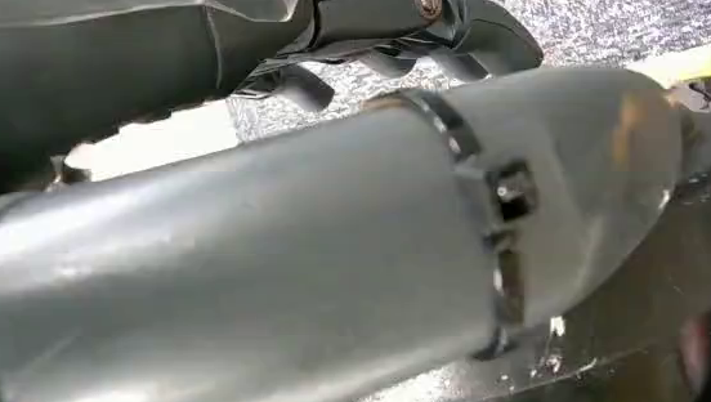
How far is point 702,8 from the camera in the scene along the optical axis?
674 millimetres

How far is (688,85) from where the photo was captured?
0.694 meters

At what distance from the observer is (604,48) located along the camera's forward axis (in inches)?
30.55

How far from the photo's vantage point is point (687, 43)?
27.40 inches

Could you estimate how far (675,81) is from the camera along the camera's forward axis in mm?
719
